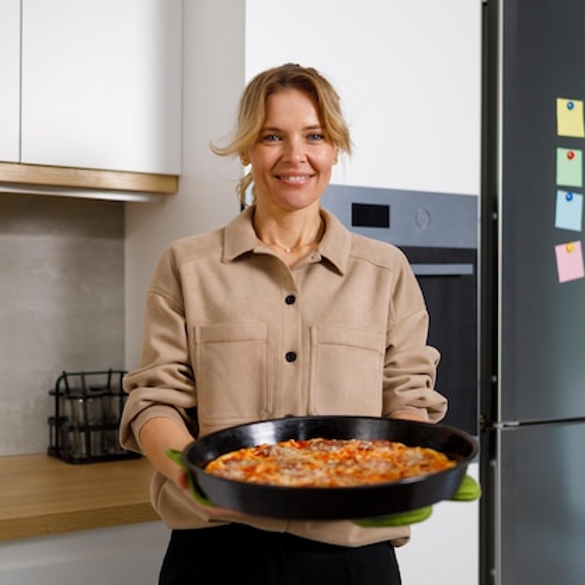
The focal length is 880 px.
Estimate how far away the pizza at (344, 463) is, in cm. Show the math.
Opposite edges: (207, 464), (455, 463)
Actual size: about 31.8 cm
Size in pixels = sqrt((455 - 207)^2 + (464 - 463)^2) = 248 px
Distance = focal length * actual size / size in pixels = 880 * 31.8 / 248 = 112.8 cm
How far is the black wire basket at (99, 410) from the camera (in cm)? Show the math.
Opposite edges: (93, 371), (93, 462)
Actual size: about 23.1 cm
Size in pixels = 462 - 371 = 91 px
Distance = focal length * actual size / size in pixels = 880 * 23.1 / 91 = 223.4 cm
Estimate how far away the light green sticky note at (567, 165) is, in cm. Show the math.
Opposite edges: (569, 148), (569, 187)
Actual size: about 9.7 cm
Size in pixels = 187 - 148 = 39 px
Distance = focal length * actual size / size in pixels = 880 * 9.7 / 39 = 218.9 cm
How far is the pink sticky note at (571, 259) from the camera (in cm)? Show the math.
Opposite edges: (567, 242), (572, 281)
Actual size: about 9.8 cm
Size in pixels = sqrt((572 - 567)^2 + (281 - 242)^2) = 39 px
Distance = focal length * actual size / size in pixels = 880 * 9.8 / 39 = 221.1 cm
